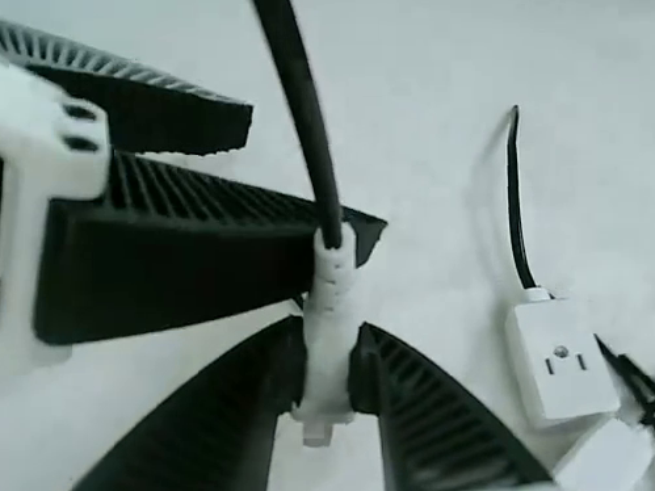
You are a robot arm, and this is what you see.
Let me know whether the white two-prong plug at pixel column 323, row 386 is farther from the camera than 6 cm.
A: No B: Yes
-> B: Yes
What's the depth to the white outlet socket at pixel column 562, row 361?
A: 48 cm B: 23 cm
-> B: 23 cm
Give me the range from the camera to point column 467, row 335.
A: 9 cm B: 43 cm C: 15 cm D: 26 cm
-> D: 26 cm
Find the real distance, not the image one, between the white two-prong plug at pixel column 323, row 386 and the white outlet socket at pixel column 562, row 361.
A: 67 cm B: 14 cm C: 23 cm D: 40 cm
-> B: 14 cm
Tell me: point column 632, row 324 or point column 177, row 128, which is nearer the camera?
A: point column 177, row 128 B: point column 632, row 324
-> A: point column 177, row 128
the depth at point column 473, row 355?
A: 25 cm B: 12 cm
-> A: 25 cm
Not the pixel distance, the real one: how far is point column 467, row 335 from point column 491, row 162?
A: 11 cm B: 6 cm C: 3 cm
-> A: 11 cm
the camera and point column 348, row 395 less than 7 cm apart?
A: No B: Yes
-> A: No
